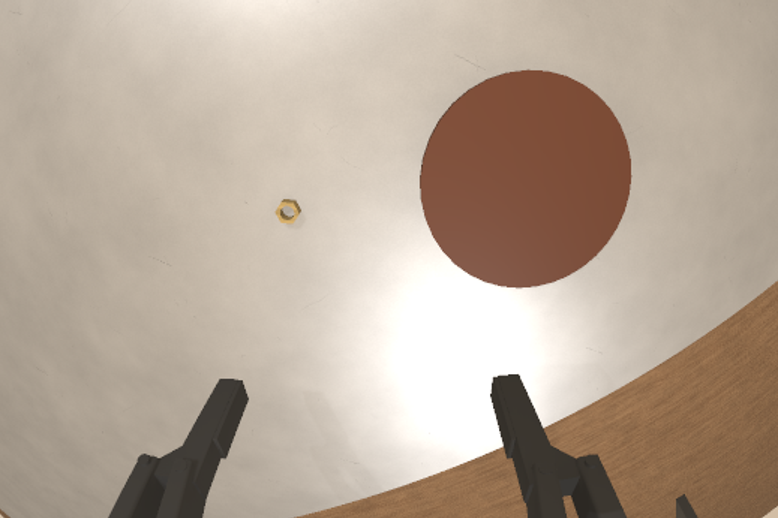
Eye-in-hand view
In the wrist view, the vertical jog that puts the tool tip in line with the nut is 2.1 in up.
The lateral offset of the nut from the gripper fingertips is 1.5 in left.
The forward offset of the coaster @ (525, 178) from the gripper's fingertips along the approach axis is 2.2 in.
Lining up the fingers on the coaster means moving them 2.7 in right and 2.7 in up.
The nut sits 6.7 in from the camera.
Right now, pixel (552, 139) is 5.1 in from the gripper tips.
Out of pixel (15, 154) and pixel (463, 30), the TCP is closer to pixel (463, 30).
